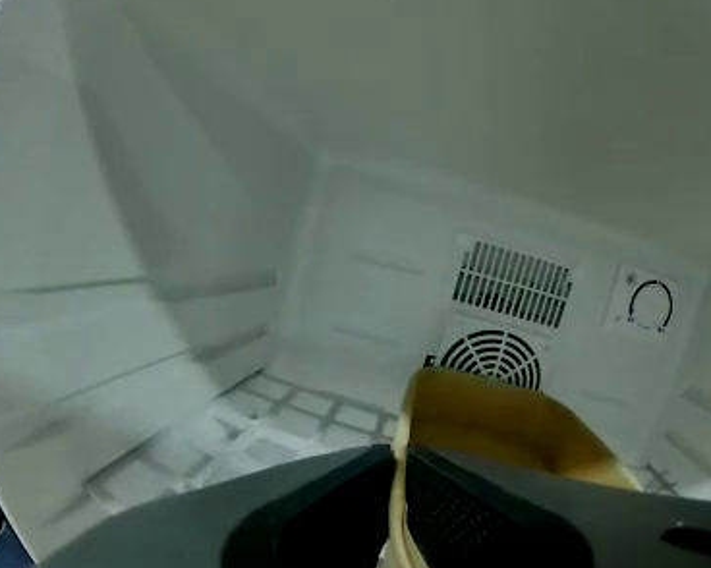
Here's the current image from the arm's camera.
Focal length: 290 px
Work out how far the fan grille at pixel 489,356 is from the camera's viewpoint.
0.201 m
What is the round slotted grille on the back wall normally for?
Letting air flow through
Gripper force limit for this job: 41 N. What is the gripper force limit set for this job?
The gripper force limit is 41 N.
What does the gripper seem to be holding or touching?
A yellowish-tan, open-topped object
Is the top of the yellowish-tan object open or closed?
Open
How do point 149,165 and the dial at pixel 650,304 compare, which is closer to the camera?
point 149,165
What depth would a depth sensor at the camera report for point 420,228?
0.214 m
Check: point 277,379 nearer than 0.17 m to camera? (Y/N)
N
